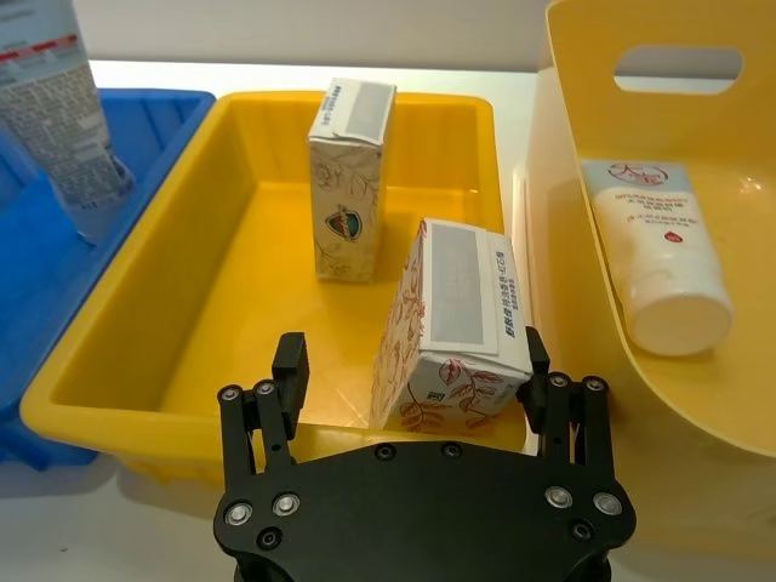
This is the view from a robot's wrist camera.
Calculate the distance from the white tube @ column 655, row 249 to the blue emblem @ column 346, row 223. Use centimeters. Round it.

16 cm.

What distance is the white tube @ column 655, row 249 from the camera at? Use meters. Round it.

0.24 m.

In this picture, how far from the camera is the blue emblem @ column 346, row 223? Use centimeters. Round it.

24 cm.

